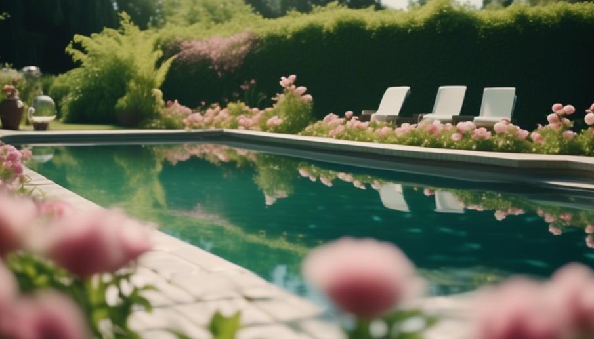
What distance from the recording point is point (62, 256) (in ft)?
3.67

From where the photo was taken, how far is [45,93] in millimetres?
21595

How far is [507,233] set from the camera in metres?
6.16

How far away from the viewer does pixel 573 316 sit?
3.27ft

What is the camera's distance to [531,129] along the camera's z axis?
1389cm

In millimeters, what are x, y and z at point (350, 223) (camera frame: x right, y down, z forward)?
(496, 496, 6556)

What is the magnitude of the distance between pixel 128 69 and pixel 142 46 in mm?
692

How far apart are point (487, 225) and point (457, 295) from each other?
289 centimetres

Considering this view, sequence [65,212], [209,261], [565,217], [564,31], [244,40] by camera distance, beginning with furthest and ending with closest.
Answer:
[244,40] > [564,31] > [565,217] > [209,261] > [65,212]

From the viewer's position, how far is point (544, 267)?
5.00m

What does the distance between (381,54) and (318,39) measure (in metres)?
1.76

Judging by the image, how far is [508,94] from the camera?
11859 millimetres

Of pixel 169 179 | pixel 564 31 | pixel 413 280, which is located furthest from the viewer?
pixel 564 31

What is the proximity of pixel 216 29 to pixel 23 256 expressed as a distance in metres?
19.6

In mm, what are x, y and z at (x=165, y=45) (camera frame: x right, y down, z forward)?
(-3693, -3472, 19901)

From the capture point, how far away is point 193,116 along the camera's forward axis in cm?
1704

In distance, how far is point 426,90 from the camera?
14.9 m

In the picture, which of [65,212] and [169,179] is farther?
[169,179]

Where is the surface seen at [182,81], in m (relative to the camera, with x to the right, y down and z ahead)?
(-3.14, -2.40, 19.42)

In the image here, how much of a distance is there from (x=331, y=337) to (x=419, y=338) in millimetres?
1801

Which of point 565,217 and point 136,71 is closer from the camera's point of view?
point 565,217

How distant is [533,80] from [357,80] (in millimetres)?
3827
